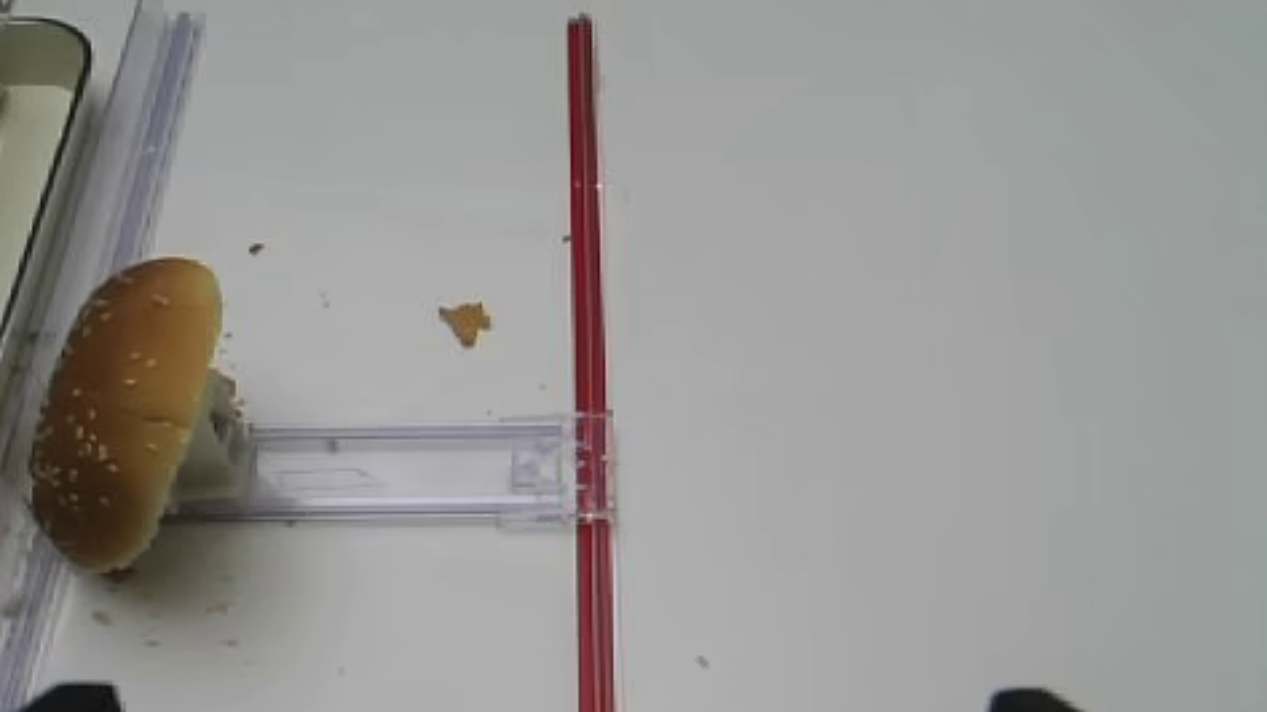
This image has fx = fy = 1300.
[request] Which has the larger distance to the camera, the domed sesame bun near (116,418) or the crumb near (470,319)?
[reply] crumb
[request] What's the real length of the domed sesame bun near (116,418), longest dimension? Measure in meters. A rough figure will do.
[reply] 0.08
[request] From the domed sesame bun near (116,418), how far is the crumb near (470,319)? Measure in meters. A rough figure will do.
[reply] 0.15
